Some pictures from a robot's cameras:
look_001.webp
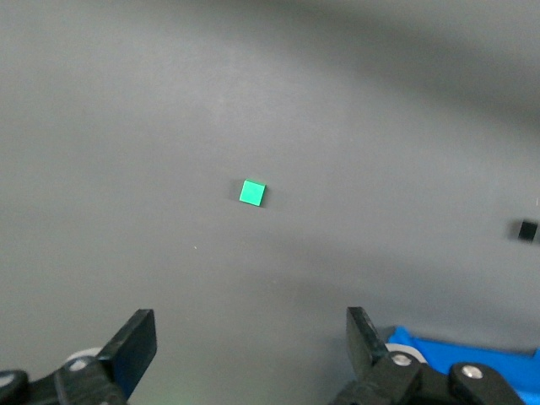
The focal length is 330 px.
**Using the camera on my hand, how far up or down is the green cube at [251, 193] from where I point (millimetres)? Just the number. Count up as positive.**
+48

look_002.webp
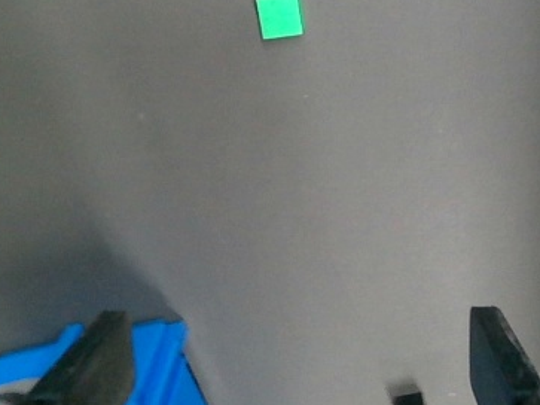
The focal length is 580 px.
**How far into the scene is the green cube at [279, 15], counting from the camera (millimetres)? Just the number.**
502

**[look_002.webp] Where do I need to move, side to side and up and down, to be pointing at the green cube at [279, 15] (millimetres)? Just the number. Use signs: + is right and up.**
-43, +130

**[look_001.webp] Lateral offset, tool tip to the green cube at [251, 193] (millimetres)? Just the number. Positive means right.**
-27

